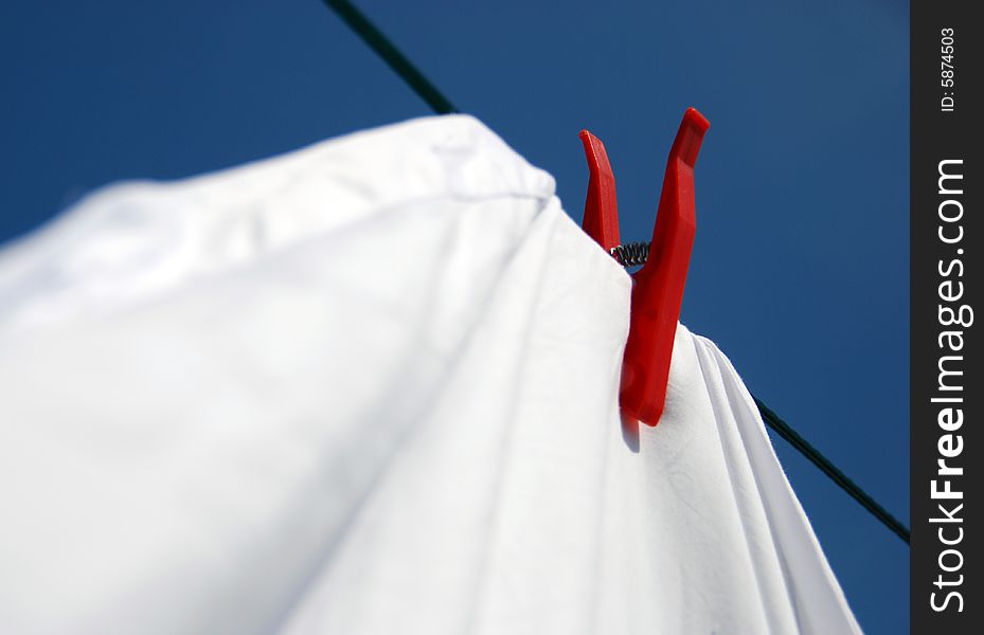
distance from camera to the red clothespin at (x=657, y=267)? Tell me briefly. The red clothespin at (x=657, y=267) lies at roughly 17 cm from the camera.
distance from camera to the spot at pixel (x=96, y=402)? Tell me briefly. The spot at pixel (x=96, y=402) lies at roughly 9 cm from the camera.
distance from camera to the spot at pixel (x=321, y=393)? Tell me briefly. The spot at pixel (x=321, y=393) lies at roughly 10 cm from the camera.
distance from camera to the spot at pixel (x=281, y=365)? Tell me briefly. The spot at pixel (x=281, y=365) lies at roughly 10 cm from the camera.
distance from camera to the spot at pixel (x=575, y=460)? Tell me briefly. The spot at pixel (x=575, y=460) lies at roughly 14 cm from the camera.
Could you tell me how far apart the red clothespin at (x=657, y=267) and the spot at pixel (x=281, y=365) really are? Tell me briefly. The red clothespin at (x=657, y=267) and the spot at pixel (x=281, y=365) are 9 cm apart.
